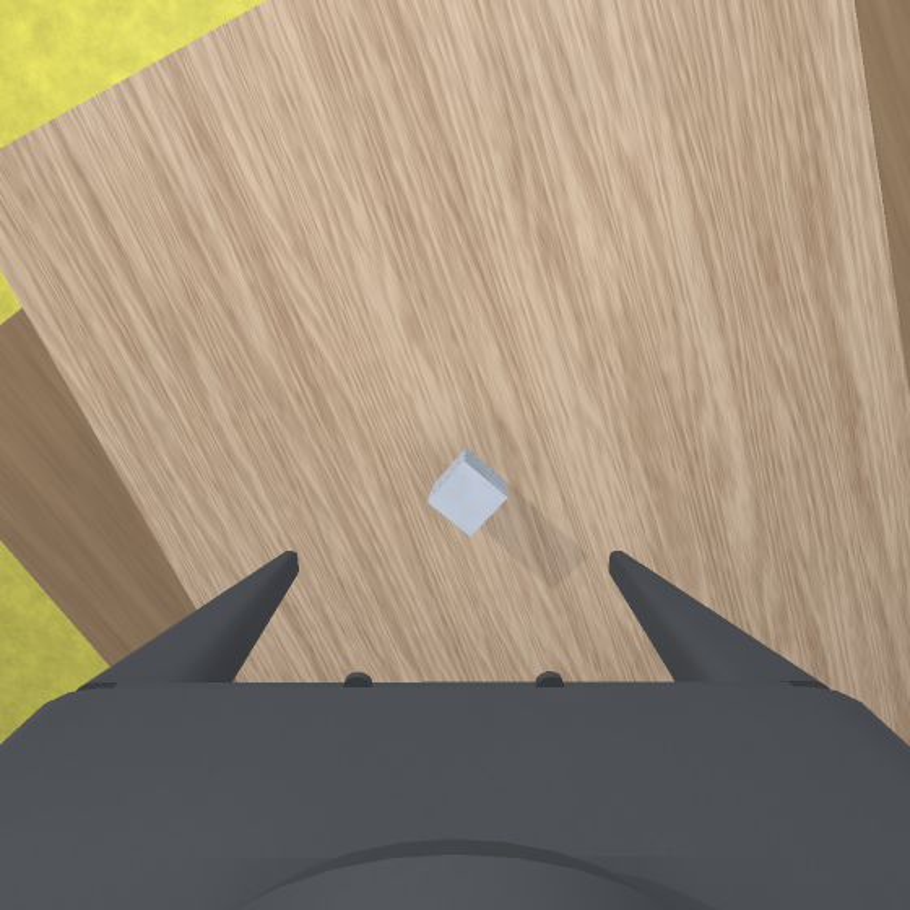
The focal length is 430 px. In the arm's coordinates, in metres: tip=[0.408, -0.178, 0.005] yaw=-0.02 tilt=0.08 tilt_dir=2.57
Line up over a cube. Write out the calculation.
Cube: pixel (468, 493)
Spot straight below the gripper: (463, 489)
Error right in the picture ≈ 0.003 m
Error up in the picture ≈ -0.002 m
Picture right, in the arm's axes = (cos(yaw), sin(yaw)) = (cos(-0.02), sin(-0.02)) = (1.000, -0.020)
Picture up, in the arm's axes = (-sin(yaw), cos(yaw)) = (0.020, 1.000)
Move = error right · picture right + error up · picture up = 0.003 · (1.000, -0.020) + (-0.002) · (0.020, 1.000) = (0.003, -0.002) m
Goal = tip + move = (0.408, -0.178) + (0.003, -0.002) = (0.411, -0.180) m
Distance to move = √(0.003² + (-0.002)²) = 0.004 m
Lined up before the move (within 0.02 m)? 0.004 < 0.02, so yes
